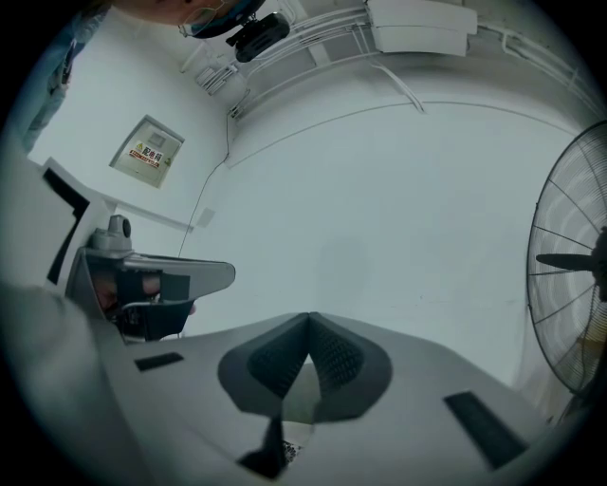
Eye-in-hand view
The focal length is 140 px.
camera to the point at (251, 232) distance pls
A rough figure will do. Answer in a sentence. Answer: The point at (251, 232) lies at roughly 851 mm from the camera.
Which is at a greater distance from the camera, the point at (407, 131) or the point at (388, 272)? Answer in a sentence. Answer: Checking the point at (407, 131) against the point at (388, 272), the farther from the camera turns out to be the point at (407, 131).
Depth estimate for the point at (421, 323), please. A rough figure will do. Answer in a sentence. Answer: From the lens, the point at (421, 323) is about 389 mm away.
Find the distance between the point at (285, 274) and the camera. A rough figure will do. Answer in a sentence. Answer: The z-distance from the camera to the point at (285, 274) is 673 mm.
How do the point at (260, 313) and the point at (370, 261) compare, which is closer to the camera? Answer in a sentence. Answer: Comparing how far the point at (260, 313) and the point at (370, 261) are from the camera, the nearer is the point at (370, 261).
